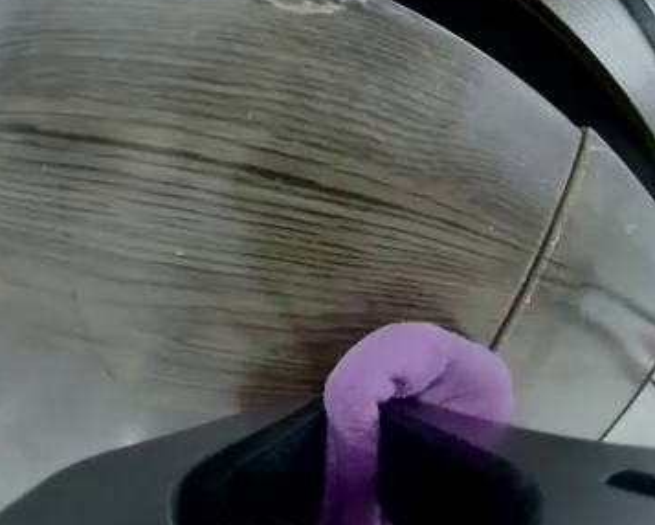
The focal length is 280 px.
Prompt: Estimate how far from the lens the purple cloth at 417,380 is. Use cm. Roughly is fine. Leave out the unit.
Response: 9

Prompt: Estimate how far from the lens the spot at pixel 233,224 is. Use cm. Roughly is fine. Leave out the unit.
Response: 8

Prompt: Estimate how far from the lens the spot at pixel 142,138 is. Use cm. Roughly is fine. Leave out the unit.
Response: 6

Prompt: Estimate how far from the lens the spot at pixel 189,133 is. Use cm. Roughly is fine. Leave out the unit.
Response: 7

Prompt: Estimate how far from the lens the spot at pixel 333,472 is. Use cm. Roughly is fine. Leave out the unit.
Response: 9

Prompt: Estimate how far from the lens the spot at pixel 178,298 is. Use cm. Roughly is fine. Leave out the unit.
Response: 8

